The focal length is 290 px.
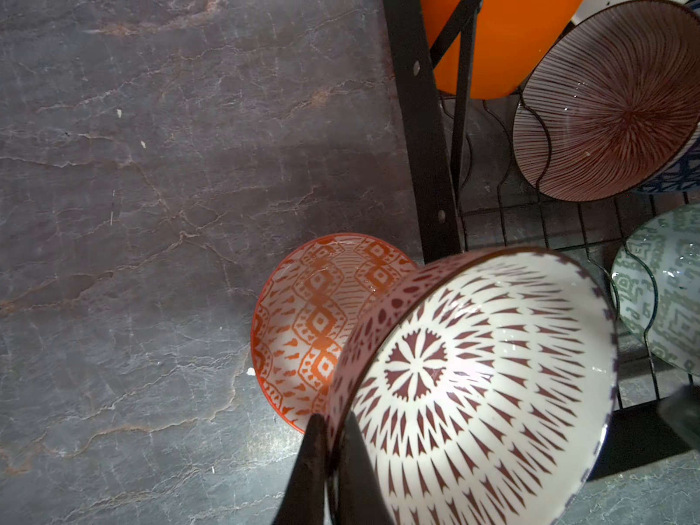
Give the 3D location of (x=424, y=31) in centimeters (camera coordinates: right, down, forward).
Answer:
(4.5, -13.3, 18.4)

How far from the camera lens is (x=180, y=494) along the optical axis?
20.0cm

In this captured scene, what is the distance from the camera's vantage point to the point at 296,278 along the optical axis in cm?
18.0

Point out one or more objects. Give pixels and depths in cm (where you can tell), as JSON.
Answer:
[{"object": "grey marbled table", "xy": [96, 227], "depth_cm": 20.4}, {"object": "red-orange patterned bowl", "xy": [310, 319], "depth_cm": 18.8}, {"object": "green-patterned bowl", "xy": [698, 295]}]

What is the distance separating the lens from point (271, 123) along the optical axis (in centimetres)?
23.5

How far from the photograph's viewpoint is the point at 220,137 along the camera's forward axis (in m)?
0.227

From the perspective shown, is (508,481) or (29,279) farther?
(29,279)

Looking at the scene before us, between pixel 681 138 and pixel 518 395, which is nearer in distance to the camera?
pixel 518 395

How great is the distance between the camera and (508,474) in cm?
13.0

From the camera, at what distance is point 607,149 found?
0.238 meters

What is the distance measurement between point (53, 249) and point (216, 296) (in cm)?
11.8

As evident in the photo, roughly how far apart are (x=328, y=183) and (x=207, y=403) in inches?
7.10

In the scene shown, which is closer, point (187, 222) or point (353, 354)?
point (353, 354)

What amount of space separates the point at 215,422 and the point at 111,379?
0.254ft

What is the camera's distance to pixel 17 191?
0.196m

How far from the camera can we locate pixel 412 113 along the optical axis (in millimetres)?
211

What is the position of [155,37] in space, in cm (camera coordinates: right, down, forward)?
(-15.5, -16.8, 22.4)

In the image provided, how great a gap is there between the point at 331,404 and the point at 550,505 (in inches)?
4.08
